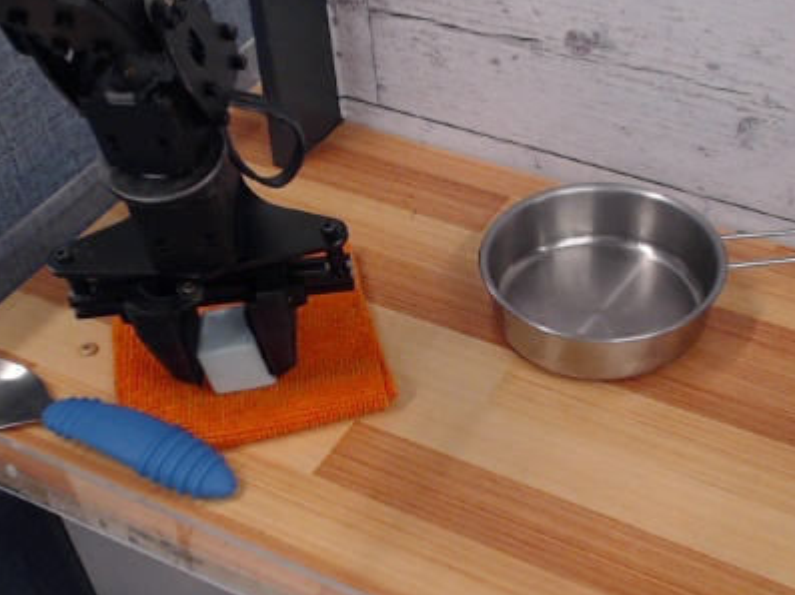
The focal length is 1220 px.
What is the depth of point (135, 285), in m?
0.429
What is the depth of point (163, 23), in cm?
32.8
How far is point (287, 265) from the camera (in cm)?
43.1
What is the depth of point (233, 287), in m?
0.436
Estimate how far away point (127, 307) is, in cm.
42.9
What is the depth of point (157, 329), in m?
0.437
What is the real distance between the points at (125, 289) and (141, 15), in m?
0.133
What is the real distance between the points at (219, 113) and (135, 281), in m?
0.085
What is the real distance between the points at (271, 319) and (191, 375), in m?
0.048
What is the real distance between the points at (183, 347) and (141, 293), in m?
0.030
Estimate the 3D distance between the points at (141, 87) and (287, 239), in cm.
8.4
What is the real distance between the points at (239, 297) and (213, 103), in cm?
9.1
